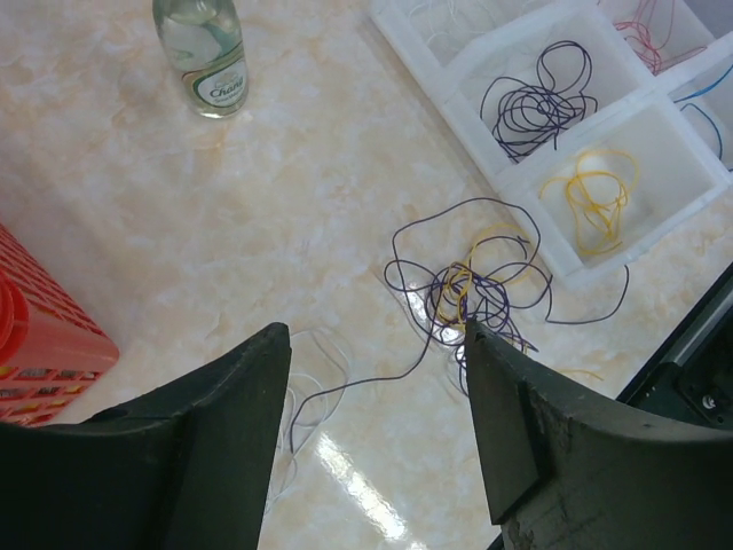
Operator: How far does the TCP still need to travel forward to reach the level of the red basket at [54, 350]?
Robot: Approx. 1.6 inches.
Operator: The gripper tips — how far from the bottle?
Robot: Approx. 12.2 inches.
Operator: So is the red basket left of the fingers, or right of them?
Robot: Left.
